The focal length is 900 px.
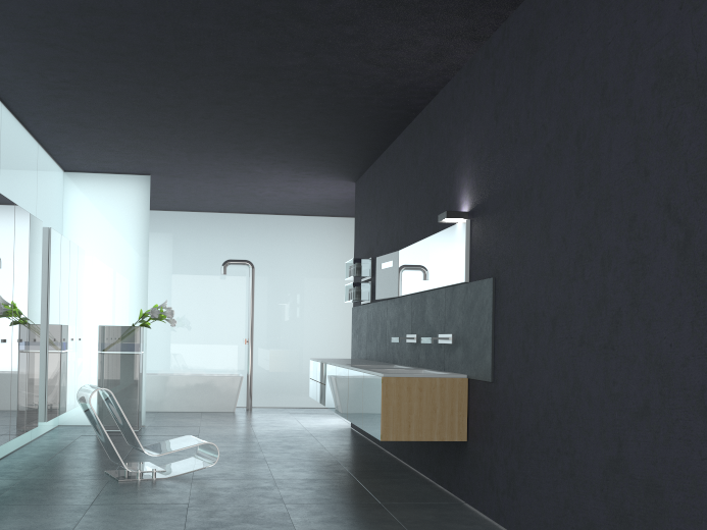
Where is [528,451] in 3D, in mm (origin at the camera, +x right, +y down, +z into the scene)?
(1187, 1260, 6078)

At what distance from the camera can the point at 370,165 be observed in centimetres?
1271

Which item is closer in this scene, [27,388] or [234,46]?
[234,46]

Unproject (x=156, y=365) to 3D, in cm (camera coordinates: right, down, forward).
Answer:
(-378, 193, 1717)

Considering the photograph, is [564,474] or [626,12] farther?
[564,474]

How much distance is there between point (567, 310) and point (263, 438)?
727 cm

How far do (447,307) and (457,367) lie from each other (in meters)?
0.66

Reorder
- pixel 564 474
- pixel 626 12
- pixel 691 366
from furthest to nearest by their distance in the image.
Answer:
pixel 564 474, pixel 626 12, pixel 691 366

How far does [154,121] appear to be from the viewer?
10329 mm

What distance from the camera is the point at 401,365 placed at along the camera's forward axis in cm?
1003

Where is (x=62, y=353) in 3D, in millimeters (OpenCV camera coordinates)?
(-3612, 1094, 11103)

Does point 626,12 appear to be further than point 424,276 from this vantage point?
No

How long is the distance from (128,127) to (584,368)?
278 inches

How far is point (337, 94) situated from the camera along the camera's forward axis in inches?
358

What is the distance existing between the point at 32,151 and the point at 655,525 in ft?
29.8

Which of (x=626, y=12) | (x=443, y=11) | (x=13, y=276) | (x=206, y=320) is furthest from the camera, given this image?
(x=206, y=320)

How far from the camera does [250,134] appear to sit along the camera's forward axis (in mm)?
10876

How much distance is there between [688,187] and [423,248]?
5.07 m

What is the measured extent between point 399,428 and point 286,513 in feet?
3.90

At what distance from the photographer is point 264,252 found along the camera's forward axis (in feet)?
58.0

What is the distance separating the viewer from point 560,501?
18.0 ft

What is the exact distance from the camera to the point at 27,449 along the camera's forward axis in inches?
407

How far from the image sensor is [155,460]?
9738 millimetres
